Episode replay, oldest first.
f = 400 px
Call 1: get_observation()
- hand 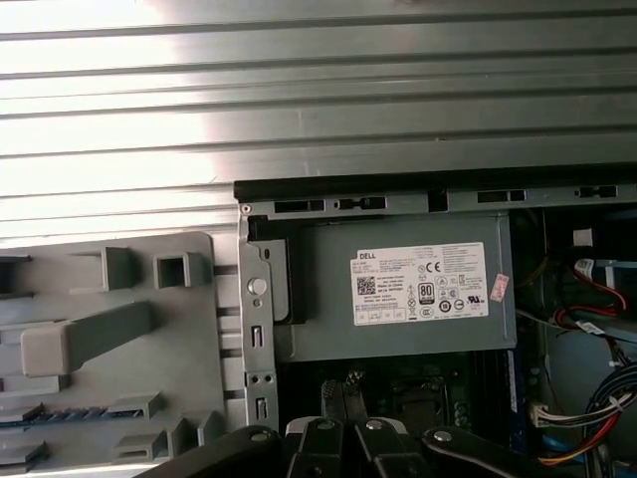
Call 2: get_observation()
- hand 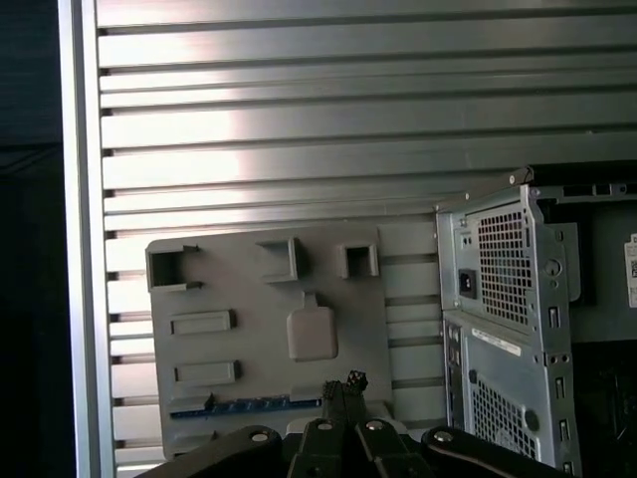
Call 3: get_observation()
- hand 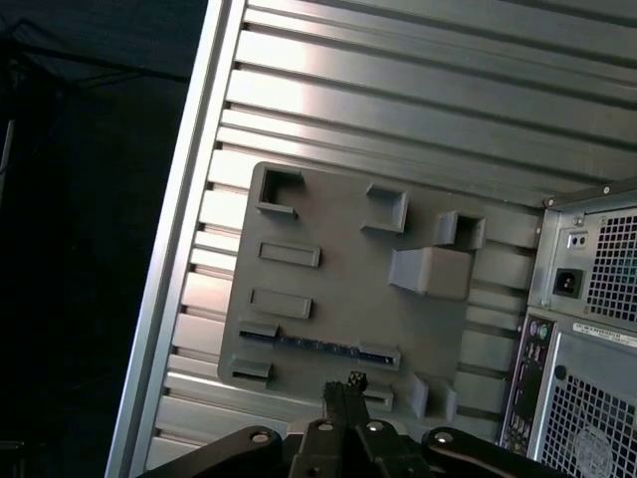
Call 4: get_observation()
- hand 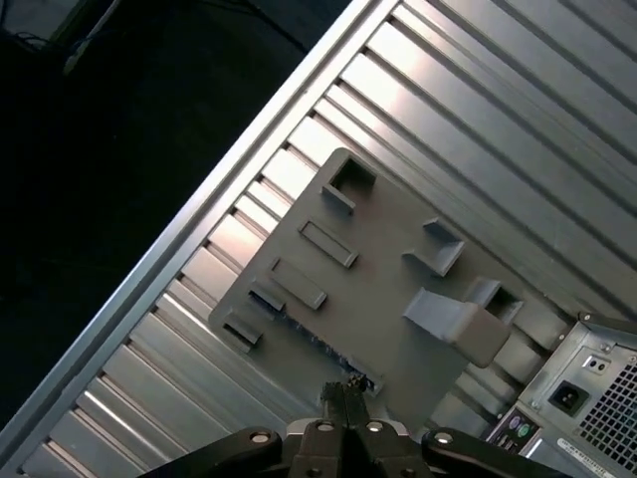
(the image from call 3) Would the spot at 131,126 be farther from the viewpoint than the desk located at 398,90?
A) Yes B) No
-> A
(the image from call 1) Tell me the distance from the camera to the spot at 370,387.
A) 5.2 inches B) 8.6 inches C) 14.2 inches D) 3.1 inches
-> C
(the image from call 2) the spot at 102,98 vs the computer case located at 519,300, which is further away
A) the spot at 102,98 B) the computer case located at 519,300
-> A
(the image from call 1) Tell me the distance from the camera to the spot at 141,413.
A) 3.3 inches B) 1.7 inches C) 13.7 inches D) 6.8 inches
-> C
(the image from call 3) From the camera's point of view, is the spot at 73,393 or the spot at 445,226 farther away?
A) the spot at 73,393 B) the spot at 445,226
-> A
